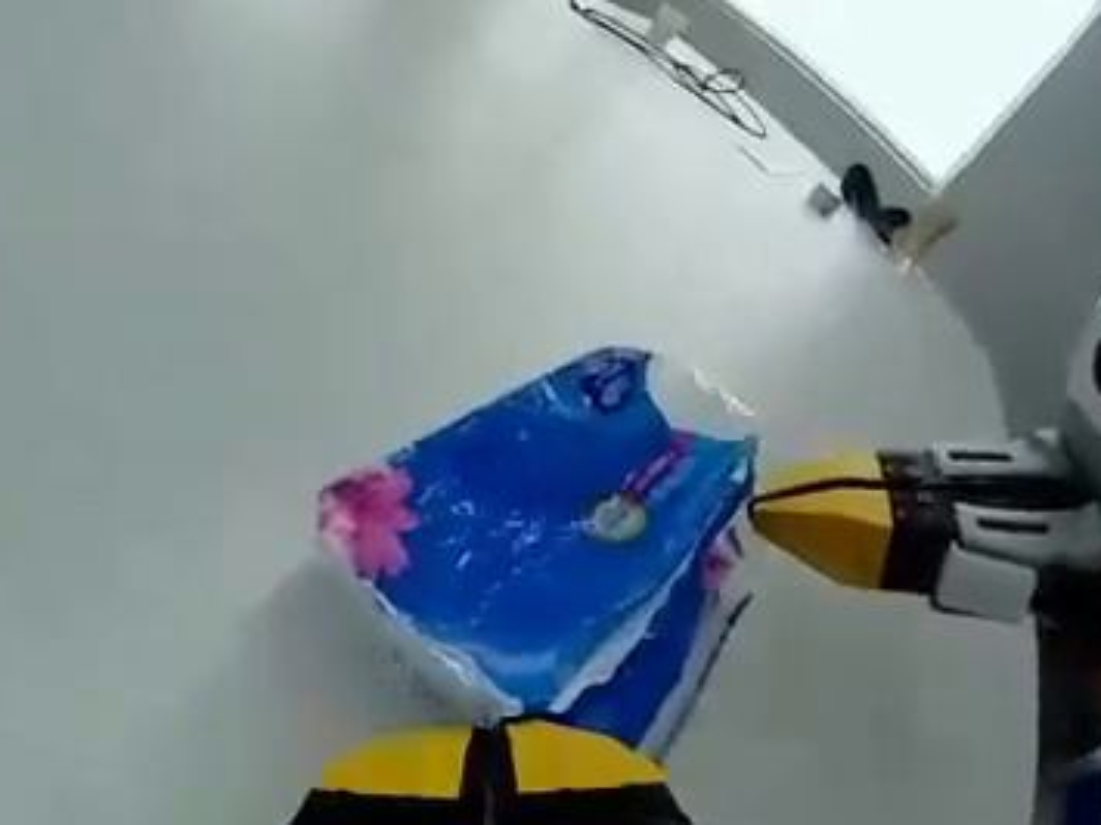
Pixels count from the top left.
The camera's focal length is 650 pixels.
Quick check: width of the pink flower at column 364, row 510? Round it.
2cm.
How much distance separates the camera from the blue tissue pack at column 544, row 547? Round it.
15cm.
